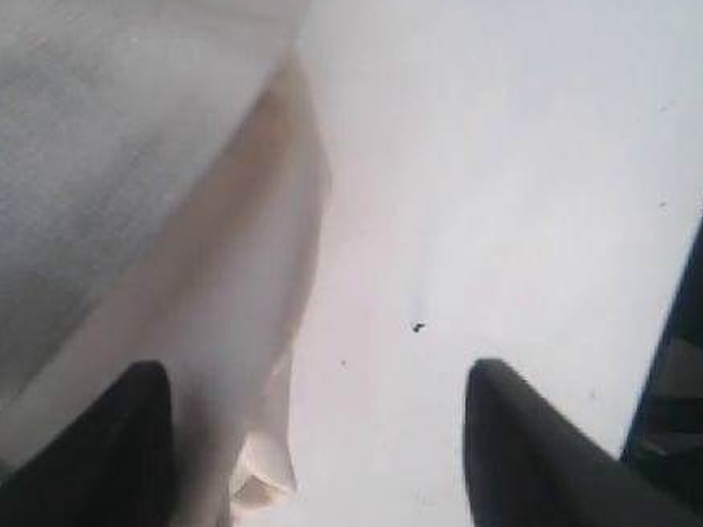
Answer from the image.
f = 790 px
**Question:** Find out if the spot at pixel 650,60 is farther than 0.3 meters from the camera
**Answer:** No.

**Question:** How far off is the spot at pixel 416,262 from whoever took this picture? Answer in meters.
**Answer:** 0.223 meters.

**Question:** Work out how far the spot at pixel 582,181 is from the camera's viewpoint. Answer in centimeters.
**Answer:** 22.0 centimeters.

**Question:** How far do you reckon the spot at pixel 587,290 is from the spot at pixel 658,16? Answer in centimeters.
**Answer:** 7.8 centimeters.

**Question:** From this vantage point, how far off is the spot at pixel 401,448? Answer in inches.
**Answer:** 10.0 inches.

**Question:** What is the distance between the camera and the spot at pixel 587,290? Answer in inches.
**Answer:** 9.3 inches.

